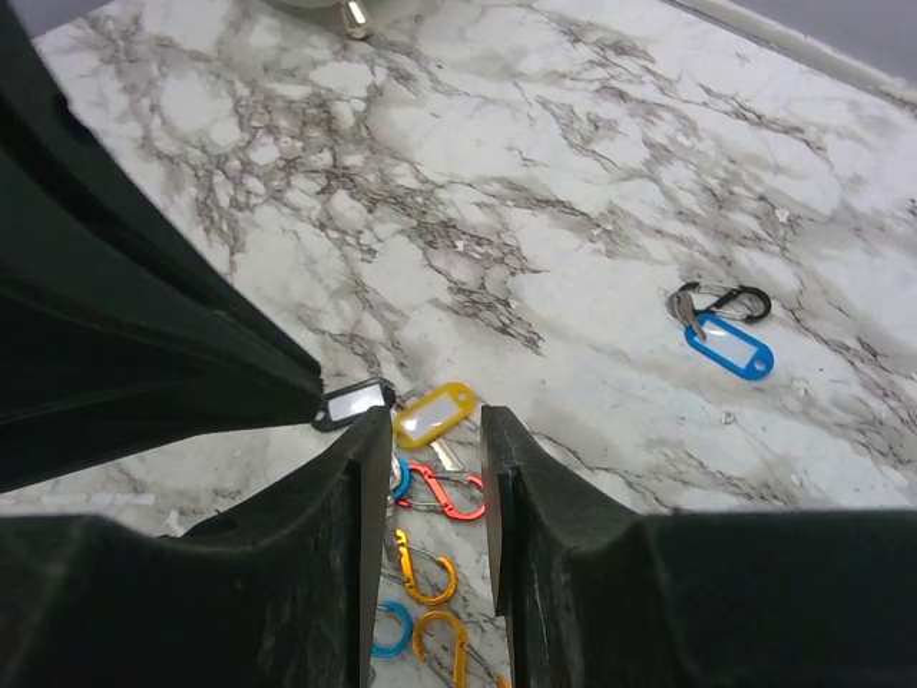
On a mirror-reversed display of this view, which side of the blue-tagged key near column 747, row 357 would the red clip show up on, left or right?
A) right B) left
A)
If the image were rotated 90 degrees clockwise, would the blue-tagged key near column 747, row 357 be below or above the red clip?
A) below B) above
A)
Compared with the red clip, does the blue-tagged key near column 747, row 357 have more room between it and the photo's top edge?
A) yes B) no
B)
